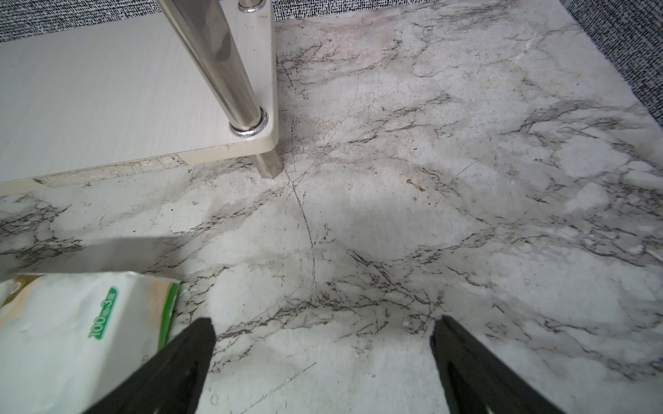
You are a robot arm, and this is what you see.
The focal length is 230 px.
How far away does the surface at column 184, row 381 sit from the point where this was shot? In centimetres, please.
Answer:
approximately 8.1 centimetres
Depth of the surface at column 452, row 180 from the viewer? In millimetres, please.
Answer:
approximately 217 millimetres
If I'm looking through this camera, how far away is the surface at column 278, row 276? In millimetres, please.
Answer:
approximately 196 millimetres
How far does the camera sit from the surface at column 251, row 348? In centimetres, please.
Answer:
approximately 17.6 centimetres
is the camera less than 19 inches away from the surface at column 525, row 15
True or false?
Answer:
true
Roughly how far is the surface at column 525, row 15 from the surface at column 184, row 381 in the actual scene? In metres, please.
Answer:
approximately 0.479 metres
